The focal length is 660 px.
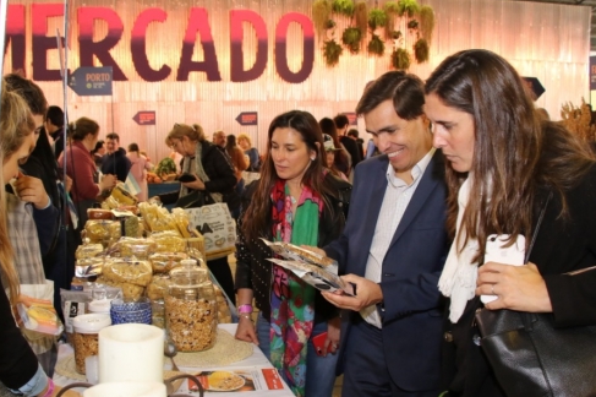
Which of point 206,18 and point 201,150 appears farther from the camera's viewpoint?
point 206,18

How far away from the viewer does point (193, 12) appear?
12.1 meters

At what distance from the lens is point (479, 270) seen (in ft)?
4.56

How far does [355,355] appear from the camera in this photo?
231 centimetres

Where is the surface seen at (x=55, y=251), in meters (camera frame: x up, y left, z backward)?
(-0.30, 1.38, -3.65)

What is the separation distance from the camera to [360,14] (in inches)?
506

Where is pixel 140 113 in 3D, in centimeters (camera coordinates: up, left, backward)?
(155, 288, -1189)

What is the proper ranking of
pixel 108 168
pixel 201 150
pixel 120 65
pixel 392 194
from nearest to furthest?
pixel 392 194 → pixel 201 150 → pixel 108 168 → pixel 120 65

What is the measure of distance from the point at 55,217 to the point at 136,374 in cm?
197

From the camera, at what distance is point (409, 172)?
225cm

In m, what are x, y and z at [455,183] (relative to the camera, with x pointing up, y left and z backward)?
(0.04, -0.42, -1.78)

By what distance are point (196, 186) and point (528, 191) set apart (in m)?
4.45

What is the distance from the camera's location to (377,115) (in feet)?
7.22

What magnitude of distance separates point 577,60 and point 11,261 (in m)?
15.0

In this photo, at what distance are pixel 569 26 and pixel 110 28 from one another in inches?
379

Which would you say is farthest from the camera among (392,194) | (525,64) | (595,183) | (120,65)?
(525,64)

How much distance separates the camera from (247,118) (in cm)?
1230

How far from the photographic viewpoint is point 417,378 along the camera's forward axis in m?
2.10

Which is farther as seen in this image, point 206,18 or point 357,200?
point 206,18

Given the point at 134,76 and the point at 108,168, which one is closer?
the point at 108,168

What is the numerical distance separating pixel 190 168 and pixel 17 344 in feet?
16.3

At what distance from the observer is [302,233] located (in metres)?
2.61

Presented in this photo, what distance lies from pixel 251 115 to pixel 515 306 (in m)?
11.2
